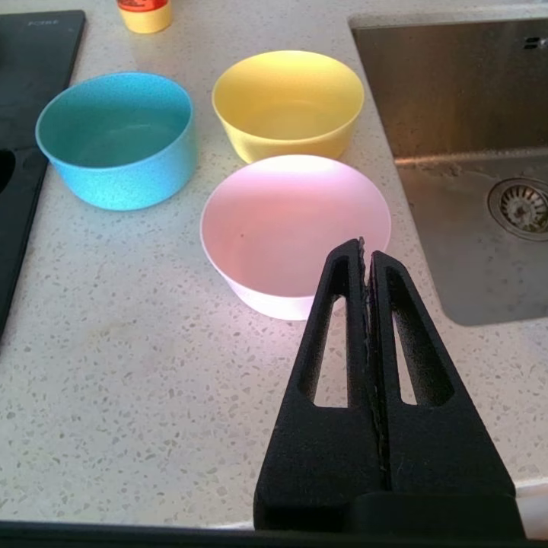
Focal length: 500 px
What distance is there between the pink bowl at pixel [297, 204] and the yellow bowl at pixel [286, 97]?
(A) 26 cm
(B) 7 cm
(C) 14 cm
(C) 14 cm

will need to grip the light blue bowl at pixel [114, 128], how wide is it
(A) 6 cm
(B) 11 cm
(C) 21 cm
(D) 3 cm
(B) 11 cm

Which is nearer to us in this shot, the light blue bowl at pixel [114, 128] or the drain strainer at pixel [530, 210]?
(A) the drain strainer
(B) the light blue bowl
(B) the light blue bowl

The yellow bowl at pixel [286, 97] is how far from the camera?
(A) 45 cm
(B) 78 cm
(A) 45 cm

